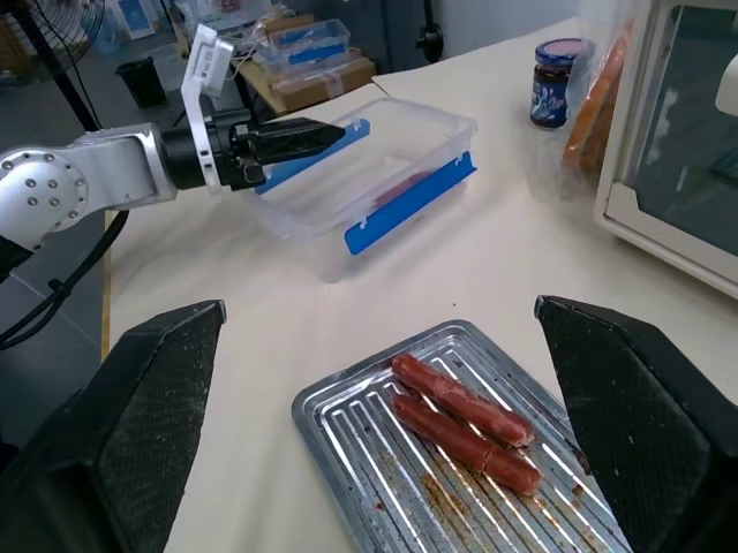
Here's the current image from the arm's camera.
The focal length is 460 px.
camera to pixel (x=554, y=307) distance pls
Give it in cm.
9.6 cm.

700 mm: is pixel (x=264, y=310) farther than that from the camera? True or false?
False.

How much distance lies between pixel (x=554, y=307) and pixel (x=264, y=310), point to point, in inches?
12.0 in.

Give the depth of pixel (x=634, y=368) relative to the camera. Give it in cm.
6.8 cm.

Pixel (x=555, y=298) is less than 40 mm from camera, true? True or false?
False.

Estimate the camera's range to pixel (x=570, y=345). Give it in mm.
89 mm.

